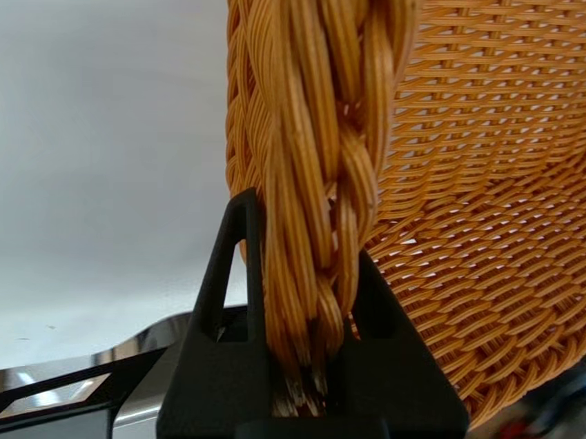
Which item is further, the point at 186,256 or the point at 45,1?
the point at 186,256

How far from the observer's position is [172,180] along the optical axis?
24.2 cm

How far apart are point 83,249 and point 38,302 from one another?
3.9cm

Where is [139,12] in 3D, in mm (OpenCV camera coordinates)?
(-70, -94, 196)

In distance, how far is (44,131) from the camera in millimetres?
197

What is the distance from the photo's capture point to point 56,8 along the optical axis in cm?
17.9

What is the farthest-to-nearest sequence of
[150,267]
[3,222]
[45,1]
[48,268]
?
[150,267]
[48,268]
[3,222]
[45,1]

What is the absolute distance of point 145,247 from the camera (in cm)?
25.2

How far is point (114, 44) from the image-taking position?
0.20 meters

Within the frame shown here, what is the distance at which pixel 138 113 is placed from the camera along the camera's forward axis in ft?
0.71

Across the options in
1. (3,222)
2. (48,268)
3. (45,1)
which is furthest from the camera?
(48,268)

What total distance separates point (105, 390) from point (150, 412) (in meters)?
0.04

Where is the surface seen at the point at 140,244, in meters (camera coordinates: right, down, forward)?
(-0.088, 0.015, 0.250)

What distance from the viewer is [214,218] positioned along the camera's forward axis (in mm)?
268

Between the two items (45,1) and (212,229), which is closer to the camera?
(45,1)

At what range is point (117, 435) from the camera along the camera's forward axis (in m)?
0.32

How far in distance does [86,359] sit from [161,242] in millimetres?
91

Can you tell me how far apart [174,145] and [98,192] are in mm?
47

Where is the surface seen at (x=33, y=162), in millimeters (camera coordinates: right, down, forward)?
(-124, -27, 201)

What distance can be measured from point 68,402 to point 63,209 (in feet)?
0.55

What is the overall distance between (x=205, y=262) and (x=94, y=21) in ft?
0.49

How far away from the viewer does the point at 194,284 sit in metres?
0.28
